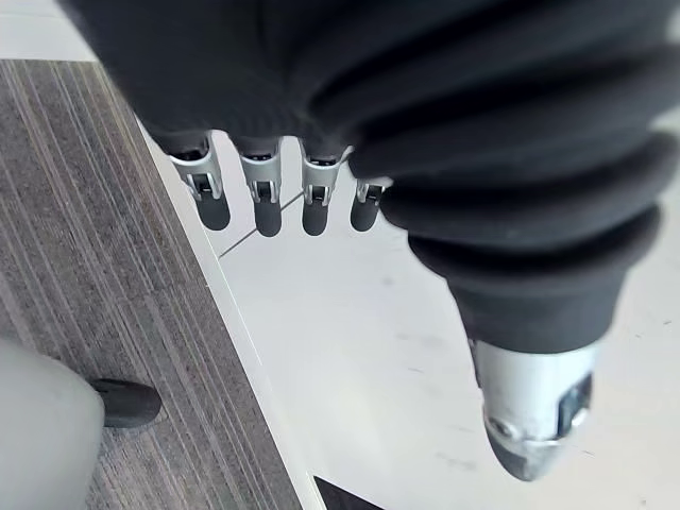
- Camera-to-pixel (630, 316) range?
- 167 mm.
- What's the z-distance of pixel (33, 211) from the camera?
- 499 mm.
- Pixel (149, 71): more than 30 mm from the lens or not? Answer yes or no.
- Yes.
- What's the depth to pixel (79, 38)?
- 520 mm.
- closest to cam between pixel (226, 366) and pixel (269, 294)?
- Pixel (269, 294).
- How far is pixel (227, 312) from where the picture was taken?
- 627 mm.
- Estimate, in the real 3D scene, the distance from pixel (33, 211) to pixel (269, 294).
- 388 mm.
